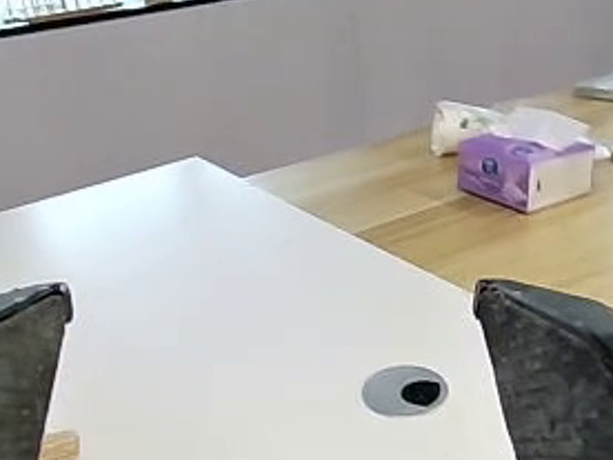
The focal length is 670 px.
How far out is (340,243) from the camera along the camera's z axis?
28.88 inches

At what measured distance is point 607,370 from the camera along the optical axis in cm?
6.8

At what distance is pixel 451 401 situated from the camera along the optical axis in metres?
0.459

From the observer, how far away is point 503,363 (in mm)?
96

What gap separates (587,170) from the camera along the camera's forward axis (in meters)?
0.799

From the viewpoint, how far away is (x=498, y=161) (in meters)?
0.800

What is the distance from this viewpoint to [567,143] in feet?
2.582

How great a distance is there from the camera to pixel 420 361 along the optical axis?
19.89 inches
